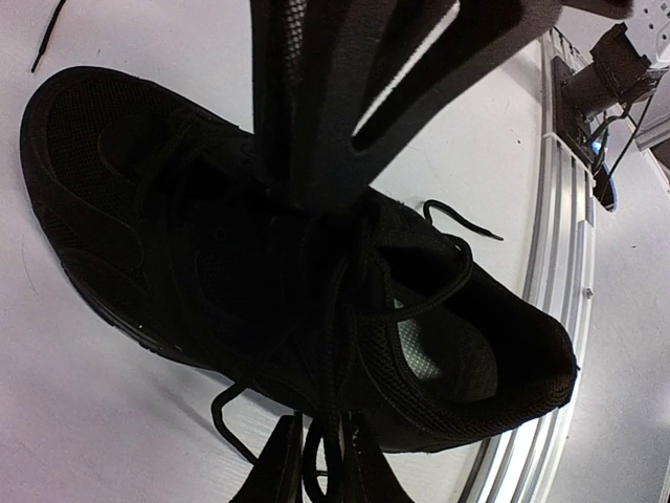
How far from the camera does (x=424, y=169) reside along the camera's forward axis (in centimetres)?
25.9

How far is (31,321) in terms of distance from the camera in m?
0.139

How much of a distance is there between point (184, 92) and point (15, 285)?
0.510 ft

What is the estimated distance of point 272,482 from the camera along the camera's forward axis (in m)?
0.061

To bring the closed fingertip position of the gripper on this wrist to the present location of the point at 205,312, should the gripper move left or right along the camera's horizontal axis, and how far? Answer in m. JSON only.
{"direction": "left", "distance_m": 0.040}

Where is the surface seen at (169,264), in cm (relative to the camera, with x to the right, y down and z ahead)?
(-5.3, 0.7, 11.2)

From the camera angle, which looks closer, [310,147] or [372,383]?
[310,147]

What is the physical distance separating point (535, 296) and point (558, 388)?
0.182m

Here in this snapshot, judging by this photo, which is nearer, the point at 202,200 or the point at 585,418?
the point at 202,200

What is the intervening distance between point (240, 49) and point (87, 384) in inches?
9.31

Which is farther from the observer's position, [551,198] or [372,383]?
[551,198]

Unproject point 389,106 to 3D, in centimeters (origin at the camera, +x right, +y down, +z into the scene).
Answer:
(1.3, -2.9, 7.0)

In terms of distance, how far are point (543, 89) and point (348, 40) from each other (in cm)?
48.4

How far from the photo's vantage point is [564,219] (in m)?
0.302

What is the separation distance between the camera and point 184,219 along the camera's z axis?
4.42 inches

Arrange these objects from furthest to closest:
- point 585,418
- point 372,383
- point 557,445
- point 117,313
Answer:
point 585,418 > point 557,445 > point 117,313 > point 372,383

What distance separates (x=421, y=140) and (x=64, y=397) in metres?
0.293

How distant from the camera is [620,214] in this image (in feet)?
1.206

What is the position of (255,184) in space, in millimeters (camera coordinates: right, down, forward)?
(-22, -19, 110)

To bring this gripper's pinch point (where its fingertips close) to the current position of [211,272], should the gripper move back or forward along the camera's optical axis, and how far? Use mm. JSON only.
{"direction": "forward", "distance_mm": 18}

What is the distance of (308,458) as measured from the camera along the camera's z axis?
0.229 ft

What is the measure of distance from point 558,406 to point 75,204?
0.637 ft

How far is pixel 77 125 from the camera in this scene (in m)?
0.113

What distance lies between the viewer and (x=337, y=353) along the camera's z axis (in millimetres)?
94

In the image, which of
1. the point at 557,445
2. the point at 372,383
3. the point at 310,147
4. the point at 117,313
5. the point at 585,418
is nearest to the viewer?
the point at 310,147

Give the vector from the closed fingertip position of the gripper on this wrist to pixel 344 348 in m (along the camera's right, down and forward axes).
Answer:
(0.005, -0.024, 0.000)

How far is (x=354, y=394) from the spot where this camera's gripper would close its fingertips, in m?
0.017
